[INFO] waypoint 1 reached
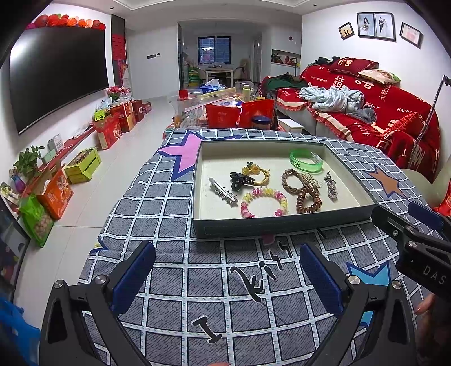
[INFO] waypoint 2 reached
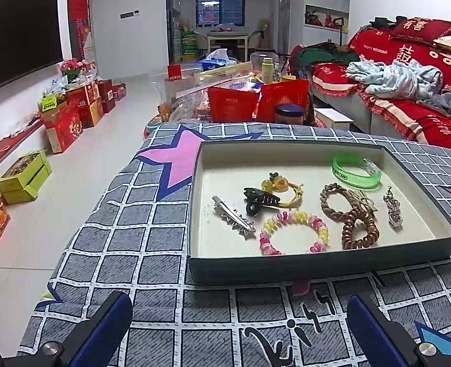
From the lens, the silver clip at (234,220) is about 265 mm away.
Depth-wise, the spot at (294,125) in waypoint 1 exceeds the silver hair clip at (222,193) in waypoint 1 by 1362 mm.
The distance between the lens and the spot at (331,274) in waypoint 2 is 203 mm.
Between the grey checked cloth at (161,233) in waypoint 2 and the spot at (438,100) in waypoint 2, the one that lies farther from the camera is the spot at (438,100) in waypoint 2.
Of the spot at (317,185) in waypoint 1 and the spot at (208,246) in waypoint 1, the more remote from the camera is the spot at (317,185) in waypoint 1.
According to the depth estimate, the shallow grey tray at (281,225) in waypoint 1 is 203 mm from the camera.
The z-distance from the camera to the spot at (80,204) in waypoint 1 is 1019 mm.
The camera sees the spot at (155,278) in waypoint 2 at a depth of 212 mm.
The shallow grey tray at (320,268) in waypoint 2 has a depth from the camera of 196 mm.
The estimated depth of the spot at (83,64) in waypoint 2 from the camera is 2559 mm.
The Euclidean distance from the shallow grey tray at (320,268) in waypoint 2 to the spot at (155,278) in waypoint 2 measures 143 mm.
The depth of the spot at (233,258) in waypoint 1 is 191 mm.
